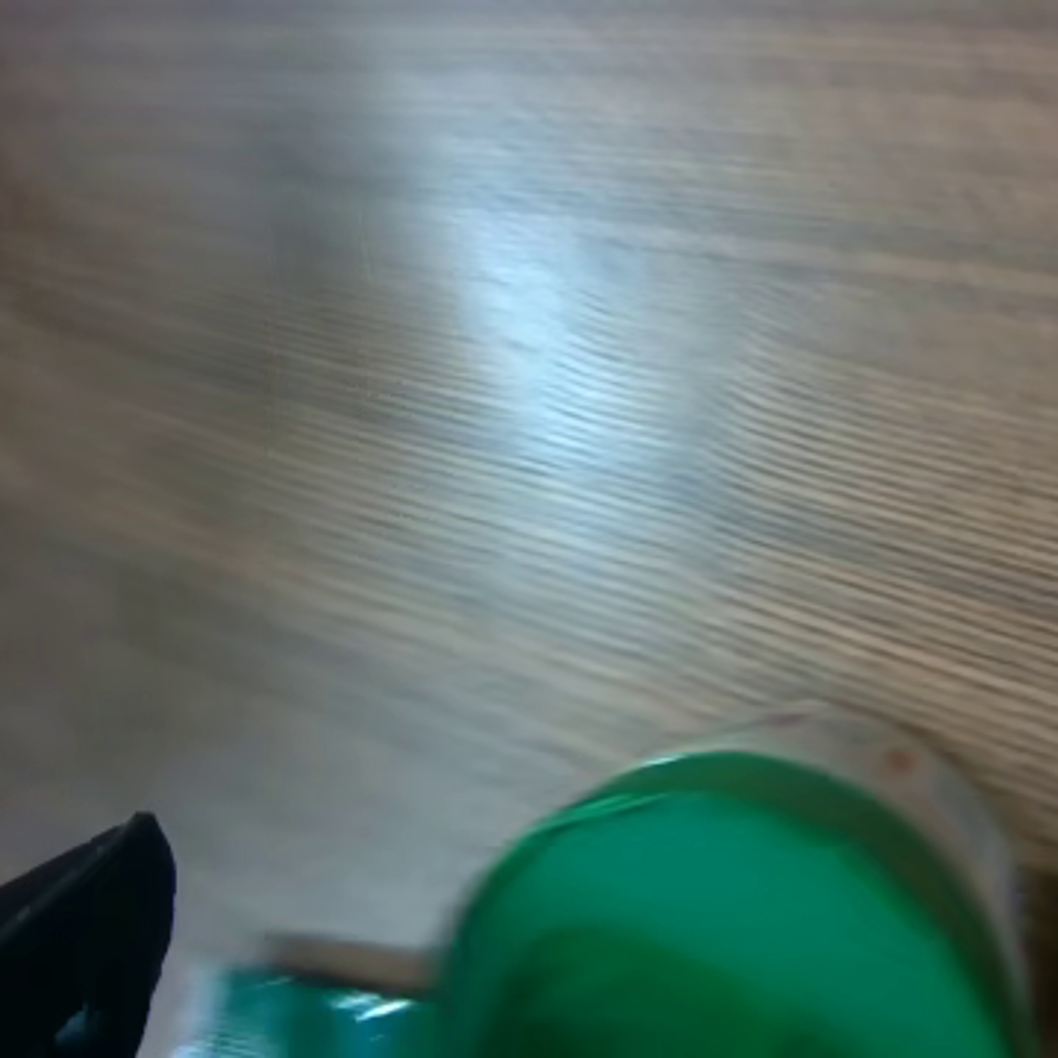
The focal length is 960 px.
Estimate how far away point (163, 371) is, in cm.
24.3
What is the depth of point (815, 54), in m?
0.19
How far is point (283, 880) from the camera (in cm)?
21.8
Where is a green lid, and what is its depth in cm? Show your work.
Location: (730, 915)
Endpoints: (471, 905), (977, 905)
Size in the image = 977 - 471 = 506 px
Real size: about 5.5 cm
Depth = focal length * real size / size in the image = 960 * 5.5 / 506 = 10.4 cm
